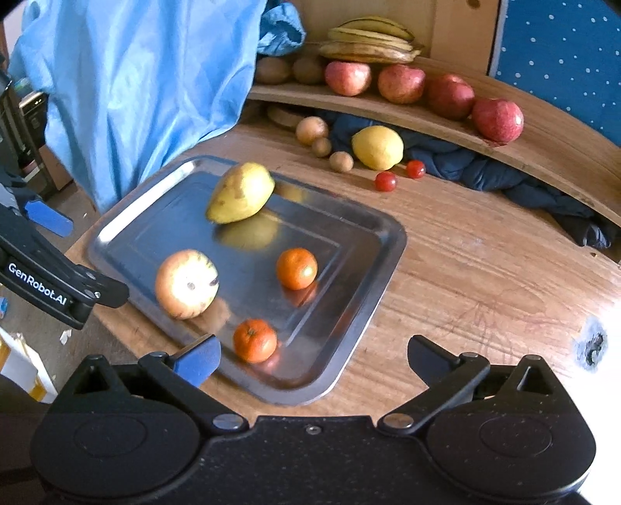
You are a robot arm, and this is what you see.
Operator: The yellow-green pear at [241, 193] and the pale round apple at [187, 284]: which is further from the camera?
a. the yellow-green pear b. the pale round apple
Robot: a
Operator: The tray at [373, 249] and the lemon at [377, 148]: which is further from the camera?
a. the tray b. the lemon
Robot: b
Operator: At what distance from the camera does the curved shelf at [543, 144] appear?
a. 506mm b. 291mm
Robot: b
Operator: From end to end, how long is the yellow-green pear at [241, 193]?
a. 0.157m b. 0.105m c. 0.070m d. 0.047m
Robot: c
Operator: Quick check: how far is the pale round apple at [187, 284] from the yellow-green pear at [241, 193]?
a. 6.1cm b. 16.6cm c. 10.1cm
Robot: c
